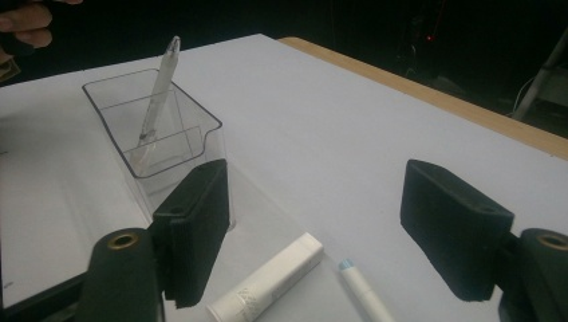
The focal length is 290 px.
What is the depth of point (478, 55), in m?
1.751
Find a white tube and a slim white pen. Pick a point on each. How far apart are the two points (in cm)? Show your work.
White tube: pixel (239, 306), depth ≈ 17.7 cm
Slim white pen: pixel (371, 303), depth ≈ 19.1 cm
Offset in the image plane ≈ 8.5 cm
Depth offset = 19.1 - 17.7 = 1.4 cm
Straight-line distance = √(offset in the image plane² + depth offset²) = √(8.5² + 1.4²) = 8.6 cm
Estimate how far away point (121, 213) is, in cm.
26.1
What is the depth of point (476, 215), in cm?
6.3
